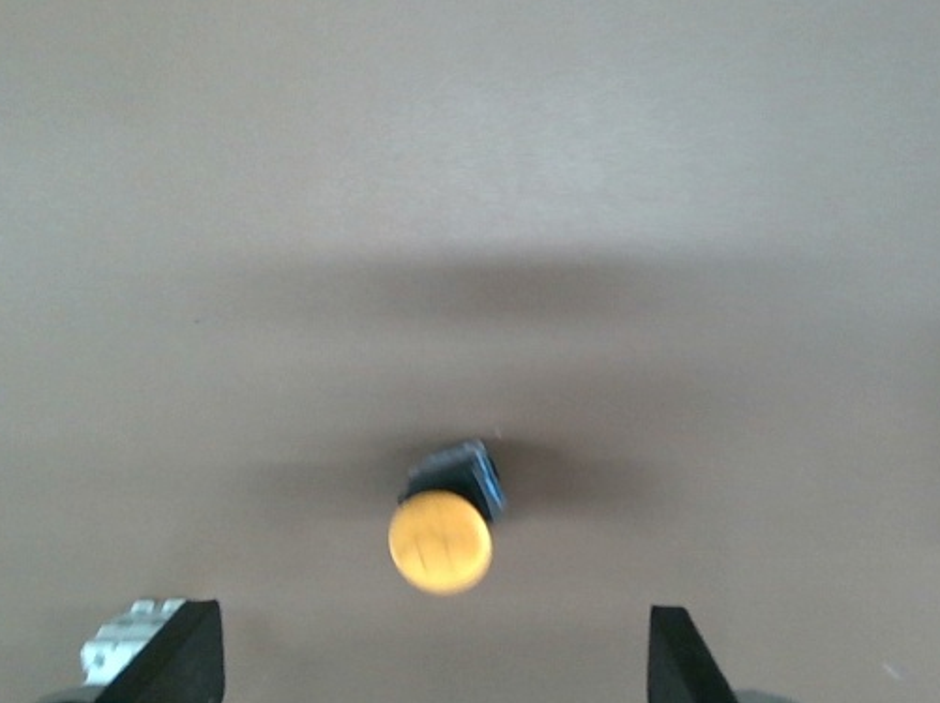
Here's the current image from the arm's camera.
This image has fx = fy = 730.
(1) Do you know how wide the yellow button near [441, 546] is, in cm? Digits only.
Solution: 3.9
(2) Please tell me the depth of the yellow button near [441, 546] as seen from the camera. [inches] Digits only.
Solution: 10.8
